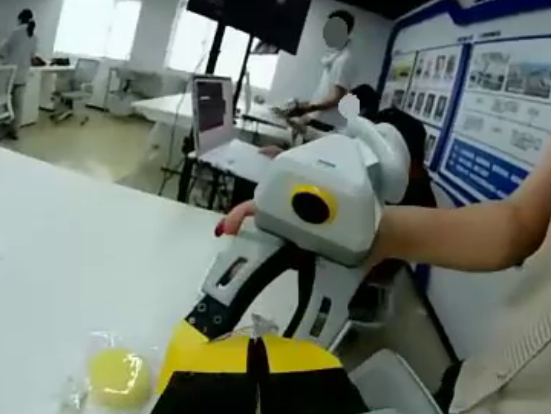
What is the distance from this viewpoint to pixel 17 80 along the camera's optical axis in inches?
96.66

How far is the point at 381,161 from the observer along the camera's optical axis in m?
0.18

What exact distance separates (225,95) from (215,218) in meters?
0.51

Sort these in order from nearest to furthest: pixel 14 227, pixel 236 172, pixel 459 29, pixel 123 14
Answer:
pixel 14 227
pixel 236 172
pixel 459 29
pixel 123 14

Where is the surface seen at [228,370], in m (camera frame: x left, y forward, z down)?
(0.013, 0.086, 0.048)

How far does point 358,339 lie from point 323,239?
1707mm

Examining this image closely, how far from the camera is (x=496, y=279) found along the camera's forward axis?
145.2 cm

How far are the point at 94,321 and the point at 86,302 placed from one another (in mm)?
43

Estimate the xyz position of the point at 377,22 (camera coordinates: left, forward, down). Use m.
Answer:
(-1.537, 4.031, -2.658)

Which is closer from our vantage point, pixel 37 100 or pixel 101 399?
pixel 101 399

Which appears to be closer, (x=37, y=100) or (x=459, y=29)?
(x=459, y=29)

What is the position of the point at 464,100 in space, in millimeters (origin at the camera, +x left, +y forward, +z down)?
(-1455, 2073, -778)

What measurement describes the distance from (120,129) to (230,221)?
4479mm

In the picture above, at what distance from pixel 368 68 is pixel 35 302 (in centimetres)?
472.9

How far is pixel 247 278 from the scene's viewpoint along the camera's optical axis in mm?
194

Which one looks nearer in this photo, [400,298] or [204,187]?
[400,298]

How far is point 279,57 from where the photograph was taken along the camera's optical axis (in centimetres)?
441.5

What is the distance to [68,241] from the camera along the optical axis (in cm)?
56.9

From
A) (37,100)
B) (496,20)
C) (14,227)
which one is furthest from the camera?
(37,100)

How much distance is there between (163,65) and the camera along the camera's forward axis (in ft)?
14.56

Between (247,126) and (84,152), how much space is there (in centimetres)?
225.3

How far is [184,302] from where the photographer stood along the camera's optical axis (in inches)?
21.09

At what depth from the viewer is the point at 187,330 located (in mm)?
176
